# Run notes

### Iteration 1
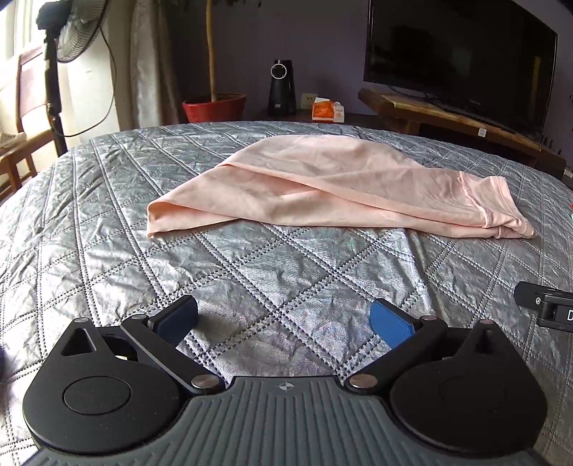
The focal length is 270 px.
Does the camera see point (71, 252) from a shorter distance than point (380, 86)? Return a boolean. true

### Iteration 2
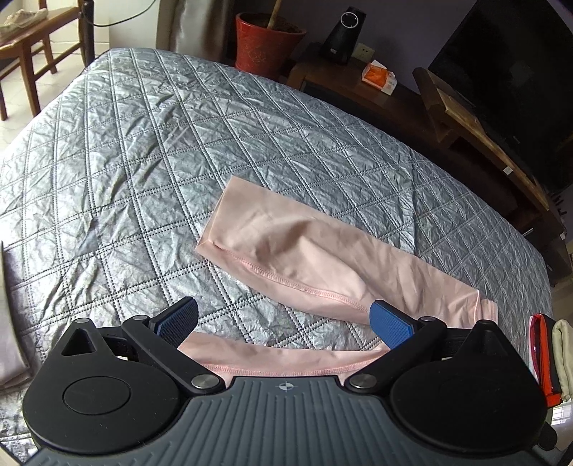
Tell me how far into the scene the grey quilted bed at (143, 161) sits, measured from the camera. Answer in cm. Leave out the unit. 28.7
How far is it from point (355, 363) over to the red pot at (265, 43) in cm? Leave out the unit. 92.1
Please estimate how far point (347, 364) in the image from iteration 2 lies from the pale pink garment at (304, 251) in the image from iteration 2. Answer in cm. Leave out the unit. 12.9

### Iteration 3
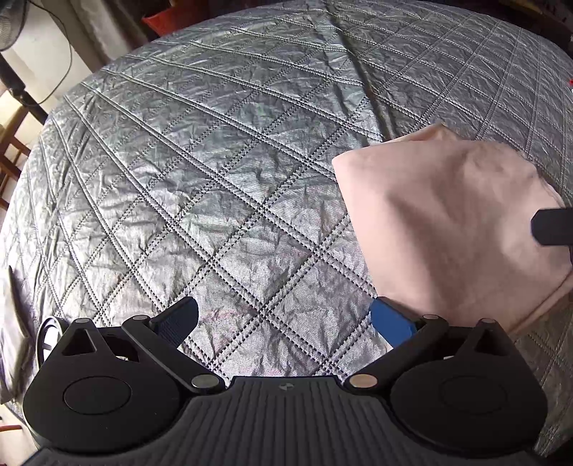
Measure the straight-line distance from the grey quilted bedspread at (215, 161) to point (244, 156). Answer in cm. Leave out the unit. 2.7
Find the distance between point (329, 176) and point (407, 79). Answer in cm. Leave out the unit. 15.6
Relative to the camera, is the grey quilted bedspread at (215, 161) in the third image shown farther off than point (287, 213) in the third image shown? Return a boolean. true
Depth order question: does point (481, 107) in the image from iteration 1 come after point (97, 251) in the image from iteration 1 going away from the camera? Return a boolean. true
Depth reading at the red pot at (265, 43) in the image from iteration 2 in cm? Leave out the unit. 71.5
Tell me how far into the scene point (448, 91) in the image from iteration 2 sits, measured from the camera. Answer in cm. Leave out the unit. 86.9
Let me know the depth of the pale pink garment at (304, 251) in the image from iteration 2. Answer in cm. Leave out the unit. 28.6
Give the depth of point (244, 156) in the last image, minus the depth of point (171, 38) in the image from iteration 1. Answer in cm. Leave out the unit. -64.3
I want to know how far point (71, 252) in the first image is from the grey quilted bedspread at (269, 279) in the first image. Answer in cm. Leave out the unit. 18.7
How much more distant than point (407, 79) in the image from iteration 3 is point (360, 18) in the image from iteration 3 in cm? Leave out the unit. 6.3
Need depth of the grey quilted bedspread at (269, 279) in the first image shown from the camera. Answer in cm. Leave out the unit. 17.6
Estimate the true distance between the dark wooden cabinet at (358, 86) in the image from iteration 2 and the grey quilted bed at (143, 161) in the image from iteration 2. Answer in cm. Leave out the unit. 86.1
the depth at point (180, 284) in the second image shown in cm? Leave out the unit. 24.0
